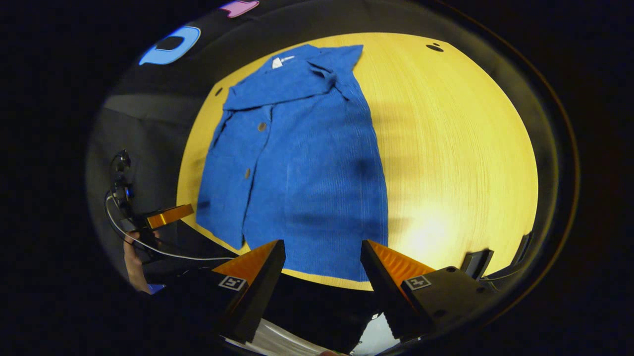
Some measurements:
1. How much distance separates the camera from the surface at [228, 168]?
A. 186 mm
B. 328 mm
B
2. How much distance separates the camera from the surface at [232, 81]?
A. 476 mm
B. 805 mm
A
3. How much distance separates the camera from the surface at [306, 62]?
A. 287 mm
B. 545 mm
A
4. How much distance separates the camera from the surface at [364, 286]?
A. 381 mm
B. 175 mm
B
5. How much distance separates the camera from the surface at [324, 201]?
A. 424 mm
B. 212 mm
B
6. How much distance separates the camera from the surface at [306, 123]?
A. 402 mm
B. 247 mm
B
